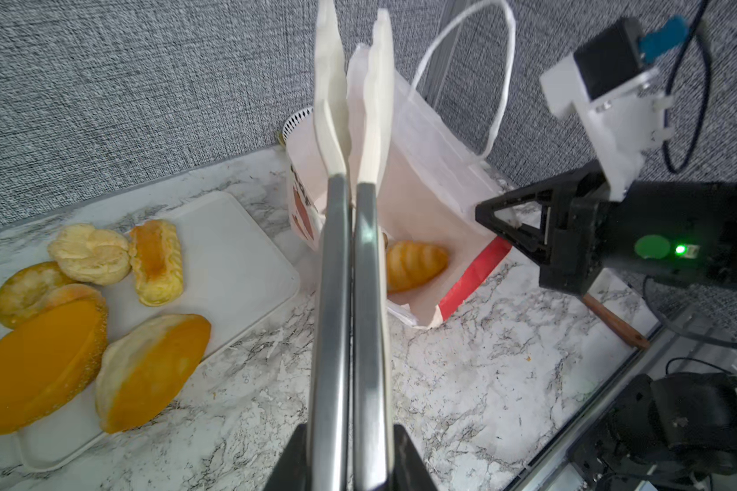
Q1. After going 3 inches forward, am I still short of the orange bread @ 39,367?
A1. Yep.

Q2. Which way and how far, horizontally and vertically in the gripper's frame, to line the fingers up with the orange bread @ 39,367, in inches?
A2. Left: 13.4 inches, then down: 5.9 inches.

